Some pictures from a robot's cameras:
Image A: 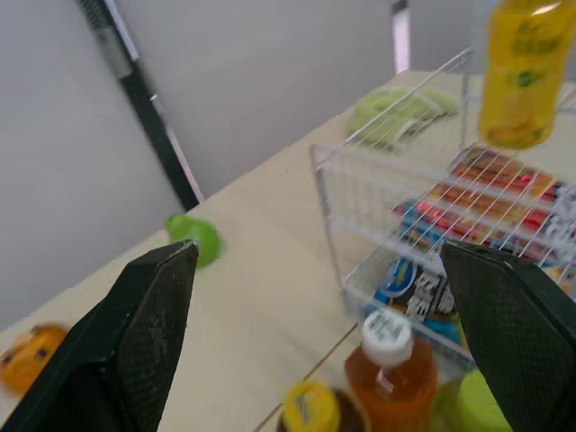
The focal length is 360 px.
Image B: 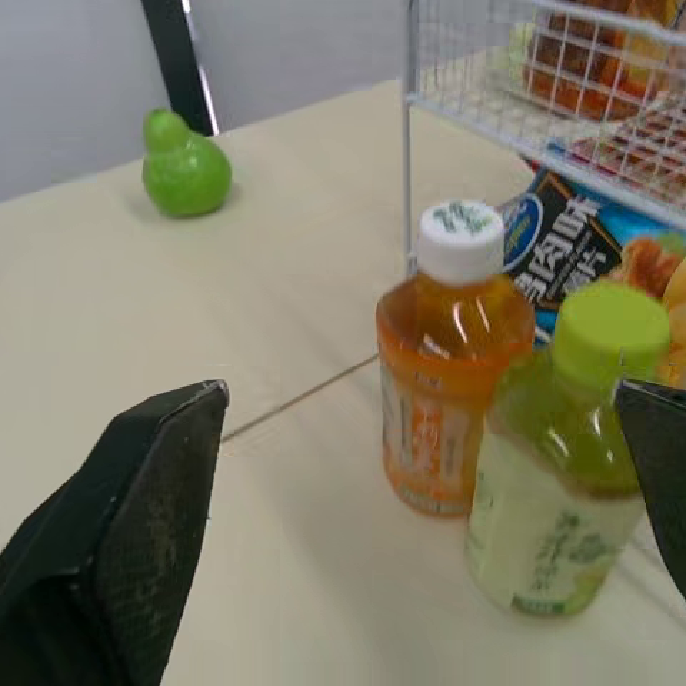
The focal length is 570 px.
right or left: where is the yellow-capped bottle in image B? right
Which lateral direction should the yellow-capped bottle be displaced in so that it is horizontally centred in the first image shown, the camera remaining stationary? left
